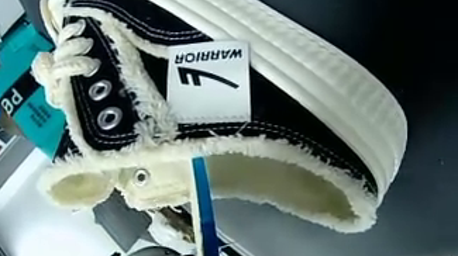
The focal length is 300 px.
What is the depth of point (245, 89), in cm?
10.7
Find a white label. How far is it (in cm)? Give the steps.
Pixel: (210, 71)
Endpoints: (168, 83), (248, 81)
Apparent span = sqrt((248 - 168)^2 + (83 - 81)^2) = 80 px
Real span ≈ 3.2 cm
Distance = focal length * real span / apparent span = 300 * 3.2 / 80 = 12.0 cm
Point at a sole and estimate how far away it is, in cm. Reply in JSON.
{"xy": [338, 92], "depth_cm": 10.1}
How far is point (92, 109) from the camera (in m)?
0.120
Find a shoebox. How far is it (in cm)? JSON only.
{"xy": [13, 85], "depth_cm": 44.4}
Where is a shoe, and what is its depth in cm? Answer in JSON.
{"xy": [307, 144], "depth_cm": 10.5}
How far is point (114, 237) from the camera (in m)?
3.037
